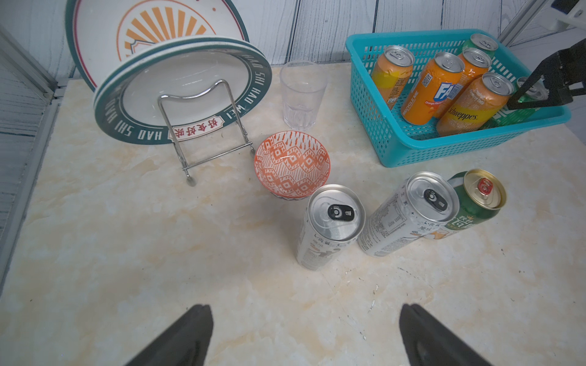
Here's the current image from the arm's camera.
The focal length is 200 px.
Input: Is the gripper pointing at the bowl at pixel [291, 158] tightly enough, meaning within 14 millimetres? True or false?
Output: false
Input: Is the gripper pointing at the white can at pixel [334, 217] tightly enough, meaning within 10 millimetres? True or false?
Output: false
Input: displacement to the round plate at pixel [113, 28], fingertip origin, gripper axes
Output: left: 200 millimetres, then up: 137 millimetres, then forward: 208 millimetres
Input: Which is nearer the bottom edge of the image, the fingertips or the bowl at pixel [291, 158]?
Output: the fingertips
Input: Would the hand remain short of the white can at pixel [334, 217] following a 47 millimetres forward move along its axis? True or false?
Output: true
